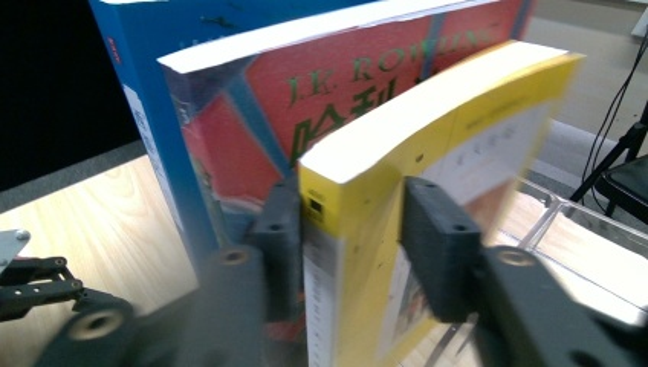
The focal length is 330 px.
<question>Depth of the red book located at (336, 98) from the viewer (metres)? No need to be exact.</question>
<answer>0.12 m.</answer>
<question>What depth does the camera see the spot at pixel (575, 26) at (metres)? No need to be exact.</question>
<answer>1.11 m.</answer>
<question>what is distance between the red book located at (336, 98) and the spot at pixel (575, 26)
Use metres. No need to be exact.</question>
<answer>1.39 m.</answer>
